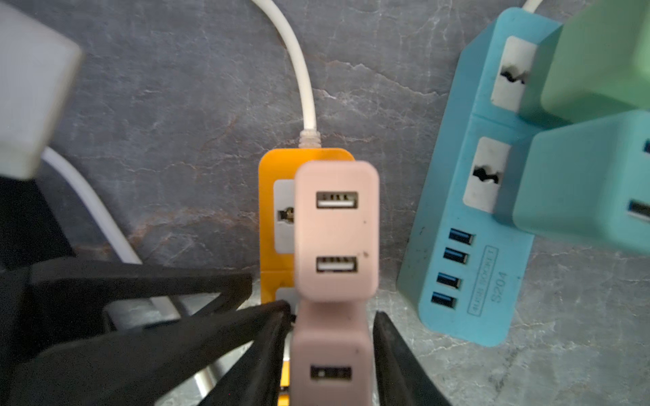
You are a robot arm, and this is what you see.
[INFO] the teal plug at (x=583, y=193) sideways distance from gripper (centimetres): 9 to the right
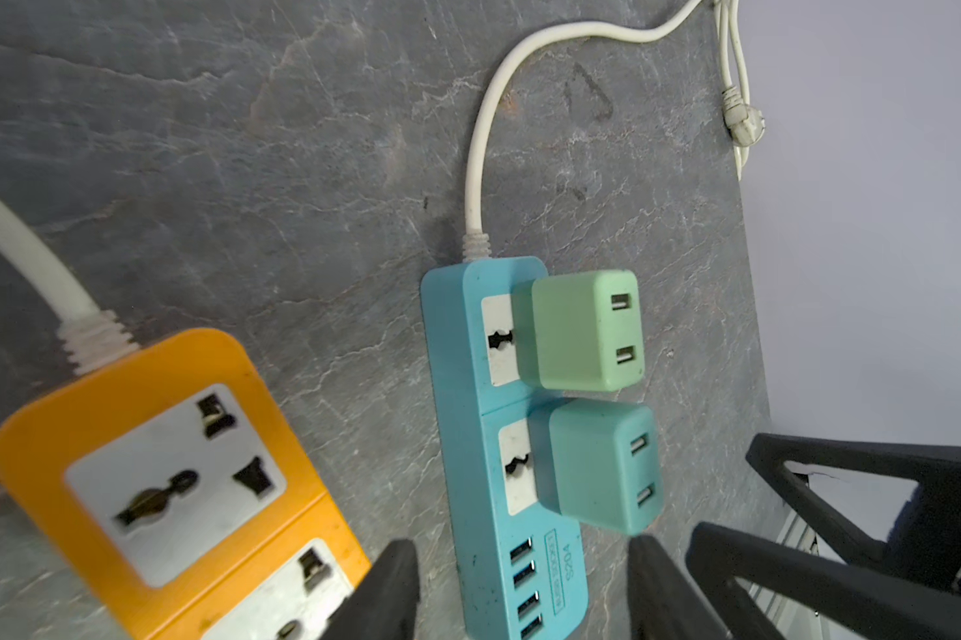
[INFO] the plug at (x=595, y=439) sideways distance from gripper (centimetres): 3 to the right
